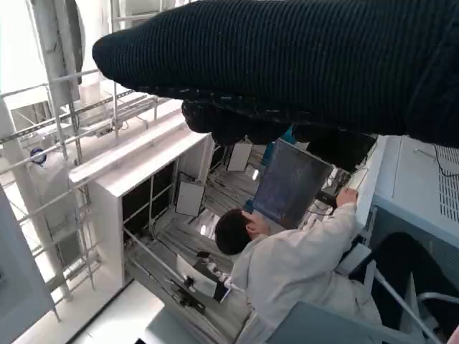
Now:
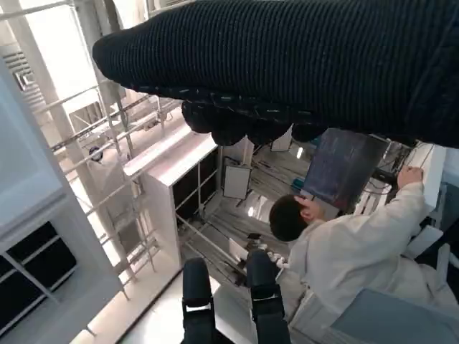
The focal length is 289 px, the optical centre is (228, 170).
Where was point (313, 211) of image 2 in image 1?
[258, 225]
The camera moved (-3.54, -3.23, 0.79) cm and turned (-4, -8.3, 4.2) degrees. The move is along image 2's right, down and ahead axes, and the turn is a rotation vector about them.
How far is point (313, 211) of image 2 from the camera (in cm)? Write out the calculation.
In image 1: (258, 225)
Lens distortion: small
With the camera's turn undone = (258, 225) rotated by (4, 8.3, -4.2) degrees = (304, 202)
Shift in x = 304 - 313 = -9 px, too small to triangulate
Depth by eye ≈ 109.5 cm
